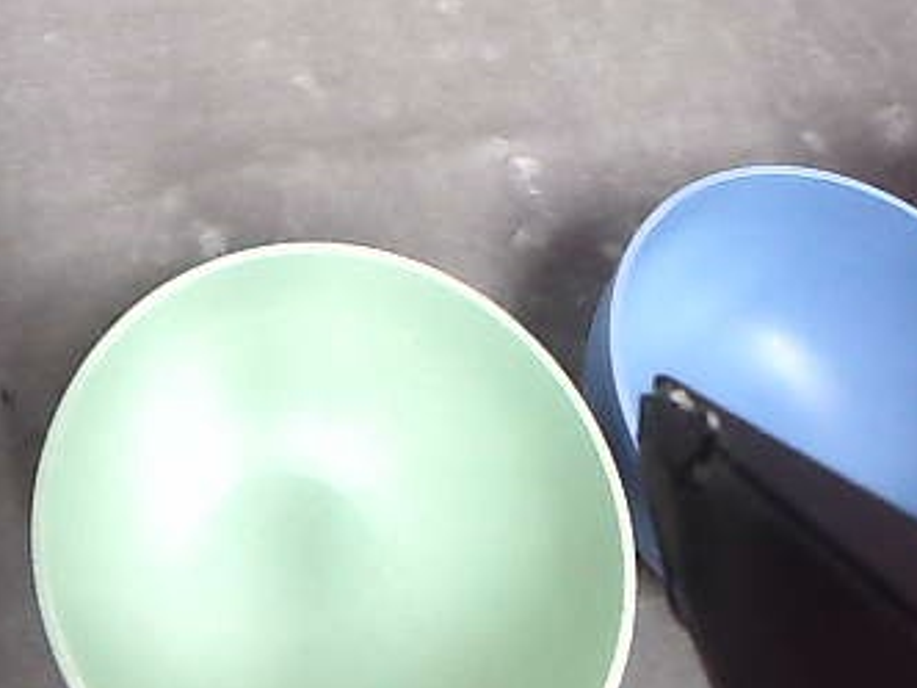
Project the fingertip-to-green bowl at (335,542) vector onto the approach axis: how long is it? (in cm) approx. 19.5 cm
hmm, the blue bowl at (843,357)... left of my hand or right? right
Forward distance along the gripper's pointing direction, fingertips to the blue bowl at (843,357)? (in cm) approx. 25.8 cm
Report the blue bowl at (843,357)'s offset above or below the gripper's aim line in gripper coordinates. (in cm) down: 13.5 cm
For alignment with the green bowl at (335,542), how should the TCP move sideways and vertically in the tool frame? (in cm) right: 0.8 cm, down: 16.2 cm
